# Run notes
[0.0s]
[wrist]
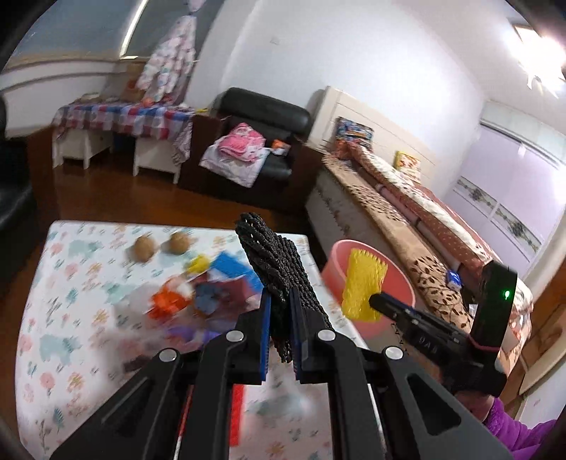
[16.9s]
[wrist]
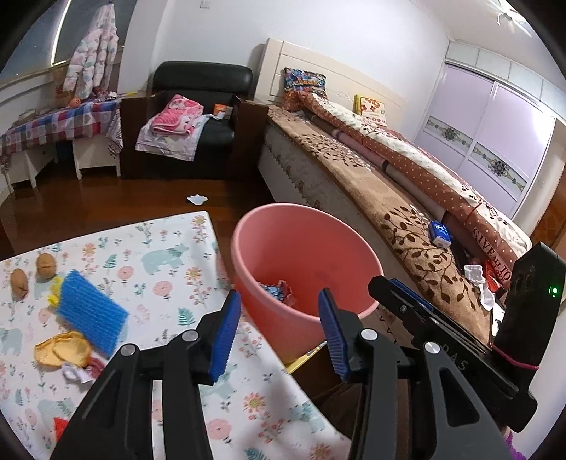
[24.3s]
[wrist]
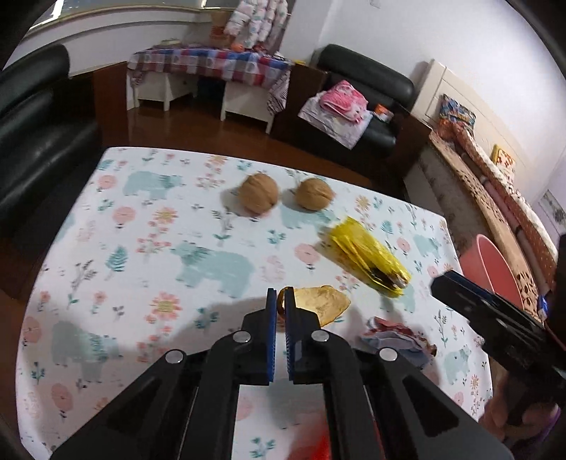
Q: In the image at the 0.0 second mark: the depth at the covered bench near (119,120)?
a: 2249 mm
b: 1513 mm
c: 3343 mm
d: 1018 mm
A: d
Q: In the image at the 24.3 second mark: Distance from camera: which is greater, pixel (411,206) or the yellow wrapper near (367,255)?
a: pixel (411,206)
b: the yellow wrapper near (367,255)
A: a
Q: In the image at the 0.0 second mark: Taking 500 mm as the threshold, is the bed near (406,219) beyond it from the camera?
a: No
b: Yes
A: b
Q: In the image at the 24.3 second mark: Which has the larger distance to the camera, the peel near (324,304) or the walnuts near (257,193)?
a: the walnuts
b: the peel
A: a
